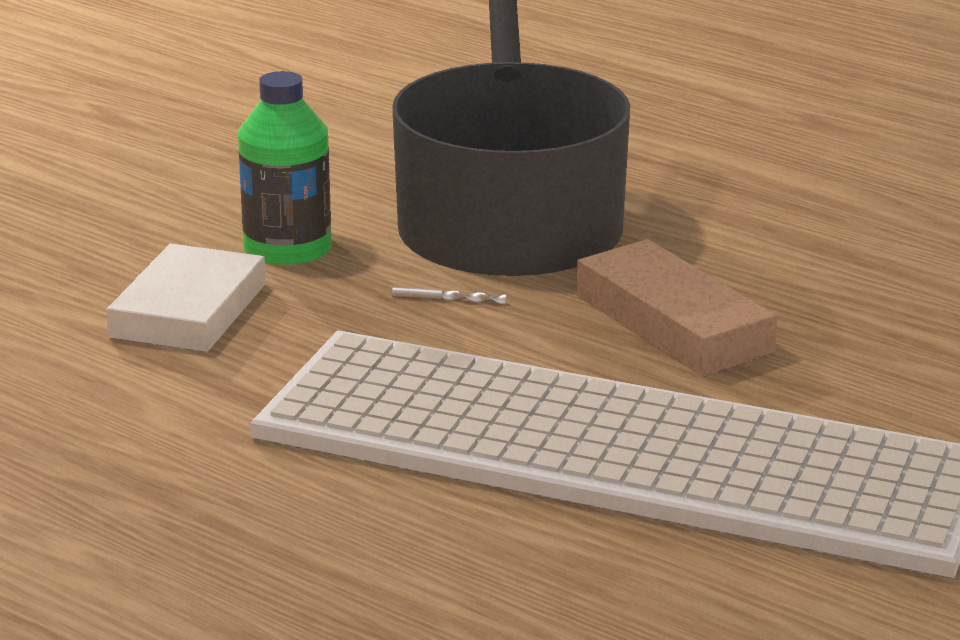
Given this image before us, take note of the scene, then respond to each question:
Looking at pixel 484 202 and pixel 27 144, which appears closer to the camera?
pixel 484 202

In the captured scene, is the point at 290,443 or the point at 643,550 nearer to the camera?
the point at 643,550

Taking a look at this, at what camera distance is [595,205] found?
1660mm

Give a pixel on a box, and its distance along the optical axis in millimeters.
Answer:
[677, 307], 1554 millimeters

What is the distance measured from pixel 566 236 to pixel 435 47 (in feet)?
1.478

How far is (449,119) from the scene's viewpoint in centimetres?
176.6

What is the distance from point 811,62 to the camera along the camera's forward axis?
202.6 cm

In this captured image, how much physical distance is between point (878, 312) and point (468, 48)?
1.884ft

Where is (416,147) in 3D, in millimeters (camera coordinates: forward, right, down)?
(1648, -44, -120)

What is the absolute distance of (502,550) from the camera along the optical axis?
4.420ft

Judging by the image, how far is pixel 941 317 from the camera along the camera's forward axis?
1604 millimetres

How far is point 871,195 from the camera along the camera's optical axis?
5.844 ft

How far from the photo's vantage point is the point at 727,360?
153.5 centimetres

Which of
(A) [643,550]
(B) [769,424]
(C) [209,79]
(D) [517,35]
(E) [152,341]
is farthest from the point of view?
(C) [209,79]

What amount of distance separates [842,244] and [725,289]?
0.539 ft

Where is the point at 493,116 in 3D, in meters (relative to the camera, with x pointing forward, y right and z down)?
(1.779, 0.010, -0.153)

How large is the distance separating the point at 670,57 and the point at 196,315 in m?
0.634

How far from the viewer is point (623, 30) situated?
209.4cm
